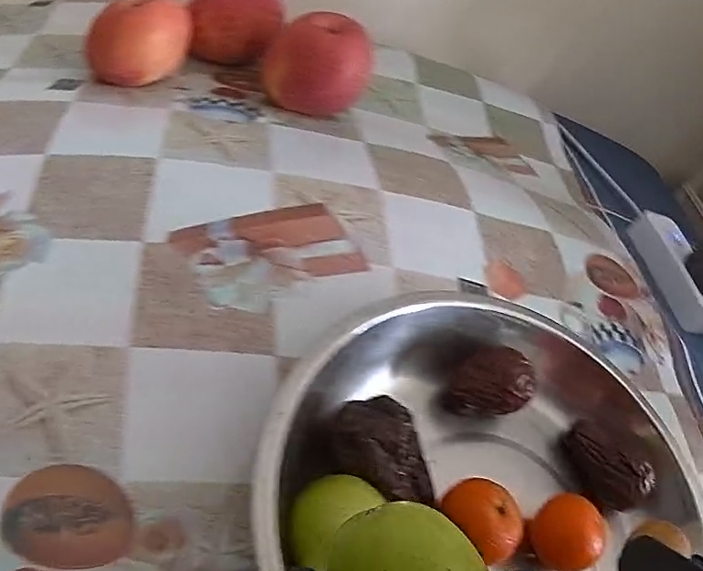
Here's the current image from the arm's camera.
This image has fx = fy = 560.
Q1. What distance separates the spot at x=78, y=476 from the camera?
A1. Around 0.180 m.

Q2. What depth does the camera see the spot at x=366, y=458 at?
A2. The camera is 0.196 m from the spot at x=366, y=458.

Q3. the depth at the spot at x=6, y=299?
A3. Roughly 0.217 m from the viewpoint.

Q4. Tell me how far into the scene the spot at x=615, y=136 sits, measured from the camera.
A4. It's roughly 0.606 m from the lens.

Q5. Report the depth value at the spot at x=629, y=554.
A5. Roughly 0.139 m from the viewpoint.

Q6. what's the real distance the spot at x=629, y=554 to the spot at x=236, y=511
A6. Around 0.138 m.

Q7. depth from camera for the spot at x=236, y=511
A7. Estimated at 0.192 m.

